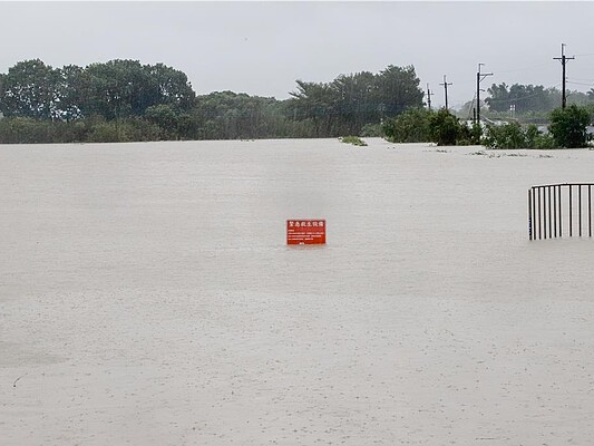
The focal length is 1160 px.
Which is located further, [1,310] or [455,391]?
[1,310]

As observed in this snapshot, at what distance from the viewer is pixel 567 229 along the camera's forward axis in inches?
728

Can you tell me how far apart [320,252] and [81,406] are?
8665mm

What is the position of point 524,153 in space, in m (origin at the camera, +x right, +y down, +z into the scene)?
(12.09, -3.70, 61.83)

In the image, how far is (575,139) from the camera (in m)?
69.1

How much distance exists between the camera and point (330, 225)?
67.1 ft

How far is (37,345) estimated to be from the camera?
966 centimetres

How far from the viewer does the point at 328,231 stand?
63.2ft

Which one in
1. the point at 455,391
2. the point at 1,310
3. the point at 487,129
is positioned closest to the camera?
the point at 455,391

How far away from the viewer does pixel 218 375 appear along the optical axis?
8302 millimetres

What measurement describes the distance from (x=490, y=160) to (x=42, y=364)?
1810 inches

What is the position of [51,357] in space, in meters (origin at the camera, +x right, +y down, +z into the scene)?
(-1.91, 1.05, 9.10)

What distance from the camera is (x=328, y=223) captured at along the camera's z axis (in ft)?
68.9

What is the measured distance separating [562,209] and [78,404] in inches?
636

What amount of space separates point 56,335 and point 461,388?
3930 mm

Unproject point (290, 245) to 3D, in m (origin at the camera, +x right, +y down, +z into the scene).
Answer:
(-0.10, 0.33, 16.75)

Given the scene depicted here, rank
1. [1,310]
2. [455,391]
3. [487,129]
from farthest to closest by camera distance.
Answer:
1. [487,129]
2. [1,310]
3. [455,391]

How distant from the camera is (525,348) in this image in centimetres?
906

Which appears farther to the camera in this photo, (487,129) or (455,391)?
(487,129)

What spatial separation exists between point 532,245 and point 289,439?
10032 millimetres

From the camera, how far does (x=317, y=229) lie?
17029 mm

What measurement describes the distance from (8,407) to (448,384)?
2918 millimetres
